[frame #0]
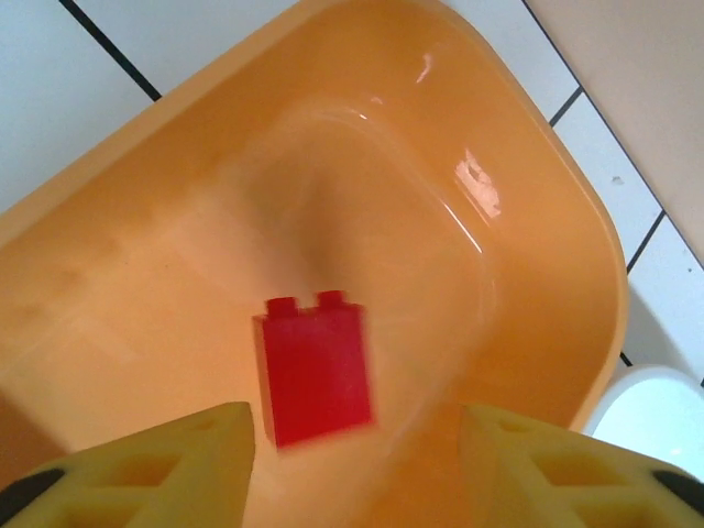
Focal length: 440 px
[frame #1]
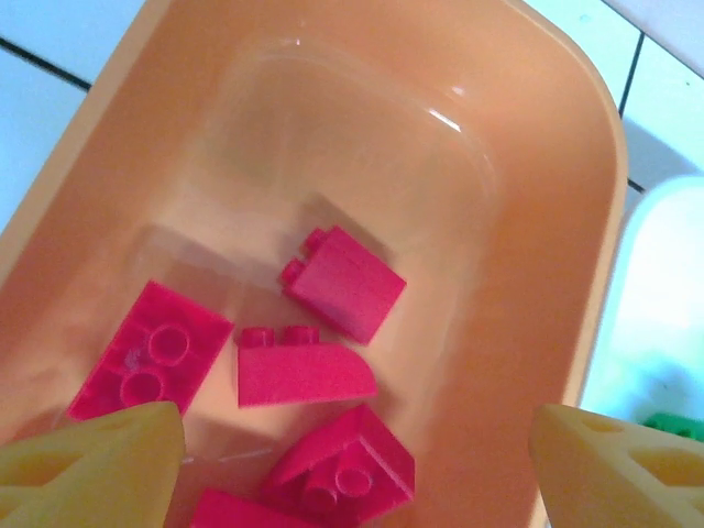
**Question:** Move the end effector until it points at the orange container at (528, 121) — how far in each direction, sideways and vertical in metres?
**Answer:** Lining up the fingers on the orange container at (528, 121) means moving them 0.073 m to the right and 0.046 m up.

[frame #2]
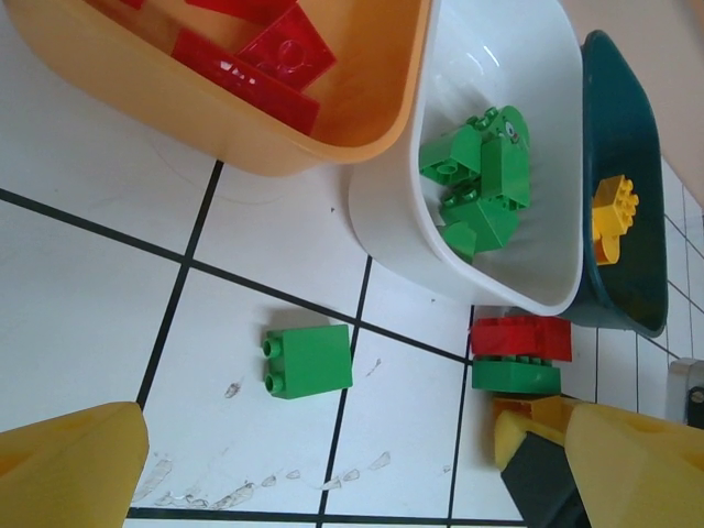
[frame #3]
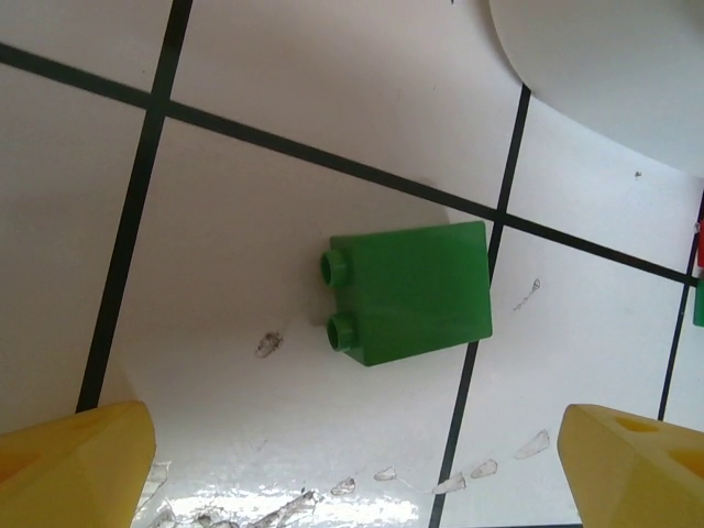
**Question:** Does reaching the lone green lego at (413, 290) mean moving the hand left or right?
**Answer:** To center on the lone green lego at (413, 290), the arm must translate right.

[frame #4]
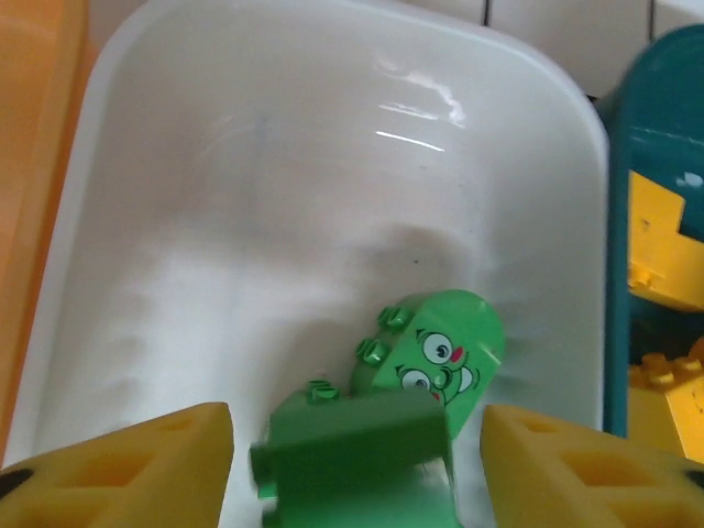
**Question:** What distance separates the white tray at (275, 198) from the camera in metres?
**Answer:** The z-distance from the camera to the white tray at (275, 198) is 0.182 m.

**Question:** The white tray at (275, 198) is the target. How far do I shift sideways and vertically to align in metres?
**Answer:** For the TCP to aim directly at the white tray at (275, 198), the required in-plane correction is 0.033 m to the left and 0.017 m up.

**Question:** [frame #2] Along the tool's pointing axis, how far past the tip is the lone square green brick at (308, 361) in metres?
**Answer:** The gripper's remaining advance to be level with the lone square green brick at (308, 361) is 0.095 m.

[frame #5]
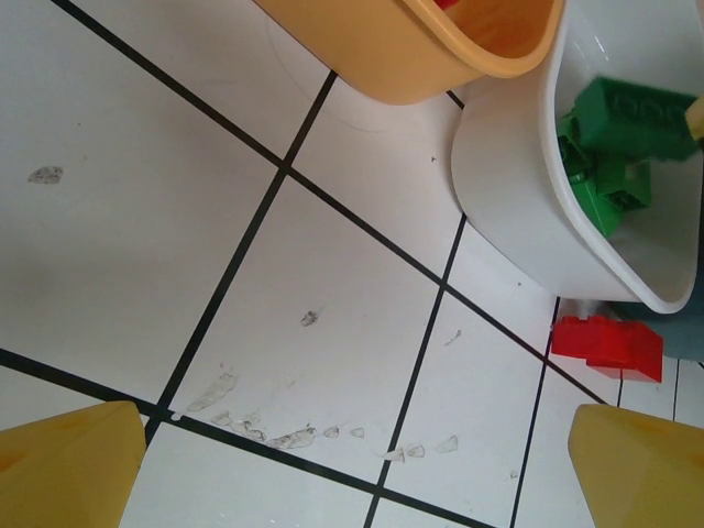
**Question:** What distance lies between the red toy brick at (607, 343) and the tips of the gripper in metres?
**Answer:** The straight-line distance between the gripper tips and the red toy brick at (607, 343) is 0.218 m.

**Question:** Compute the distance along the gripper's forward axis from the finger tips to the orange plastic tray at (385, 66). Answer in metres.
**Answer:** The forward distance from the fingertips along the gripper's axis to the orange plastic tray at (385, 66) is 0.119 m.

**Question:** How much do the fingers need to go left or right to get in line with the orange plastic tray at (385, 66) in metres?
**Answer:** The left-right offset of the orange plastic tray at (385, 66) with respect to the end effector is 0.012 m to the right.

